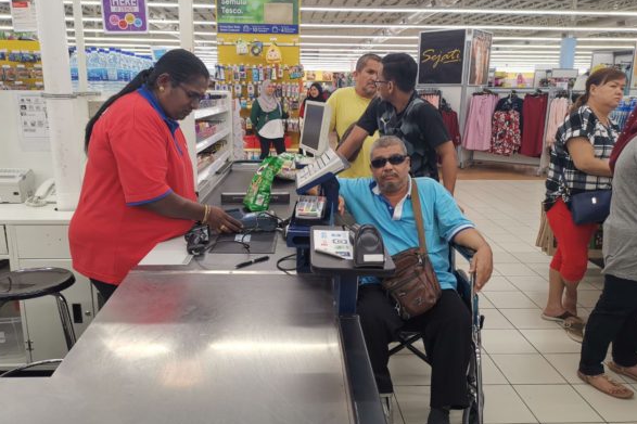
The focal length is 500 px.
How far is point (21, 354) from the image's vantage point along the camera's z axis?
9.53 feet

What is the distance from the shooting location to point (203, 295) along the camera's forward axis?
62.8 inches

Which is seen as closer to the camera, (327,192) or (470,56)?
(327,192)

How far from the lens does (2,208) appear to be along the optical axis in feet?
9.35

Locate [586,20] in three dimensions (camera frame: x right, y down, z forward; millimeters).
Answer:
(9803, -7025, 18384)

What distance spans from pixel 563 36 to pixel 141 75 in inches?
763

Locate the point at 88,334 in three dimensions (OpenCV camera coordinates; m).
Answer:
(-0.62, 0.33, 1.34)

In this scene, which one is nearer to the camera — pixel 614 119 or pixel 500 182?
pixel 614 119

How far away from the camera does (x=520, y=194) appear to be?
7.98 metres

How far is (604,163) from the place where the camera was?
119 inches

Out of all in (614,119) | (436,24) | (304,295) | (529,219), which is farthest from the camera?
(436,24)

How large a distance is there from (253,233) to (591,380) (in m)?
2.08

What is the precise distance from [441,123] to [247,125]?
19.8ft

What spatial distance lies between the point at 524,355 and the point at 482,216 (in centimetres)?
364

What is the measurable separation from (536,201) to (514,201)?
0.33 meters

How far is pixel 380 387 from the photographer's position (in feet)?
6.99

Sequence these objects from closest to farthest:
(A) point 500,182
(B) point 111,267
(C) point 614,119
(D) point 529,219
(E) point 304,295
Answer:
(E) point 304,295, (B) point 111,267, (C) point 614,119, (D) point 529,219, (A) point 500,182

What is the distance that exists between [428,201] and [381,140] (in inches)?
14.8

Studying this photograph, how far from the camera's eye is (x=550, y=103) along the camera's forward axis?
9199mm

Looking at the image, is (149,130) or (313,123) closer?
(149,130)

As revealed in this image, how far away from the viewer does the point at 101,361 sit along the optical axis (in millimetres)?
1215

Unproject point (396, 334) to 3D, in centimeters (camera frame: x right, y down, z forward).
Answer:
(35, 55, 226)

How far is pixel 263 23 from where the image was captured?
27.1 feet
